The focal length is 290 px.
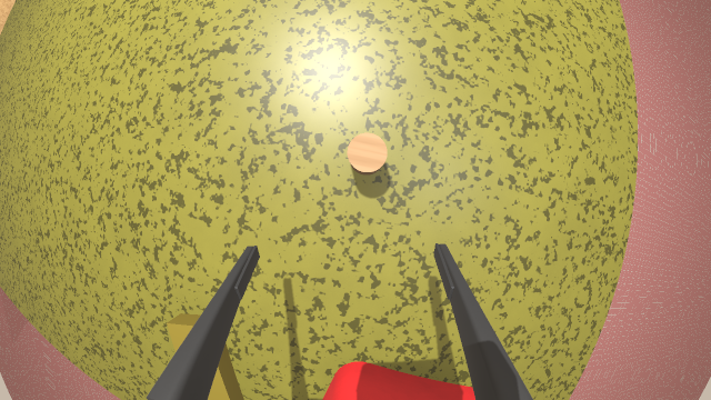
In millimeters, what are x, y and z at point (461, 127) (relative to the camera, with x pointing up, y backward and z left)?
(59, -217, -87)

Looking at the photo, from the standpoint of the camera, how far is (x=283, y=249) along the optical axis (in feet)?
0.732

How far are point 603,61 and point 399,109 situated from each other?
26.2cm

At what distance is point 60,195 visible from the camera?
229mm

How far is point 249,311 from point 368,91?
0.695 ft

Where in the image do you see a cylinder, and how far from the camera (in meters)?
(367, 153), 0.187 meters

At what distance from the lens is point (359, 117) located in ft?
0.717

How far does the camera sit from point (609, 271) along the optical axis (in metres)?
0.217

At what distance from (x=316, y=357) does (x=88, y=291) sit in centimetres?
29.9

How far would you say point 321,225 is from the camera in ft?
0.727

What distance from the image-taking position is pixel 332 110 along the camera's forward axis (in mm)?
219

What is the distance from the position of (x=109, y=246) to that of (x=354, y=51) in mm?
321

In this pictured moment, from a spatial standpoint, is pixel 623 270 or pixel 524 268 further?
pixel 623 270

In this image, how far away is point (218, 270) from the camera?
225 millimetres

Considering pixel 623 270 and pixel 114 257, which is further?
pixel 623 270

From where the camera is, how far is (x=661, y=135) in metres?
0.842

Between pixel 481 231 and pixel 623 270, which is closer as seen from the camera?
pixel 481 231

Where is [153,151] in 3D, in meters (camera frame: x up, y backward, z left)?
(0.046, -0.223, 0.193)
